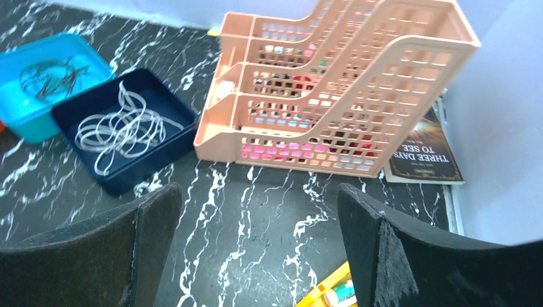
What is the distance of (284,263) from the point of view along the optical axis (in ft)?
1.339

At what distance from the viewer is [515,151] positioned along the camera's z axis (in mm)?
422

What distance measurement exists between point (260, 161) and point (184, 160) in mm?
133

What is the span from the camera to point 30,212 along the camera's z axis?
41.9 centimetres

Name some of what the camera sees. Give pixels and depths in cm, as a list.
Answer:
- book (426, 157): 52.2 cm
- rack (397, 77): 31.1 cm

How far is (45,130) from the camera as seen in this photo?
477 mm

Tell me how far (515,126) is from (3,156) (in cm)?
84.3

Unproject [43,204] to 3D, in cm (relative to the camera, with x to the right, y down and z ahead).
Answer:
(-35.5, 7.5, 42.7)

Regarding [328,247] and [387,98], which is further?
[328,247]

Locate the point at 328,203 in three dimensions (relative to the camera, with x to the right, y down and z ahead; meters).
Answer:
(0.094, 0.079, 0.465)

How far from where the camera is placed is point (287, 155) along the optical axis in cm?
46.4

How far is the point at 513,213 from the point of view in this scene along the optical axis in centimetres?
39.9

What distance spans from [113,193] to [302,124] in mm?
342

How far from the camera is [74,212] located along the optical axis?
0.424 m

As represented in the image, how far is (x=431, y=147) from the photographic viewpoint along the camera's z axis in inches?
21.10

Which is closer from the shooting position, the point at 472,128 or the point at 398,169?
the point at 398,169

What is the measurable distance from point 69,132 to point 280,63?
0.428 meters

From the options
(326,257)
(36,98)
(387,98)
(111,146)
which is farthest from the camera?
(36,98)
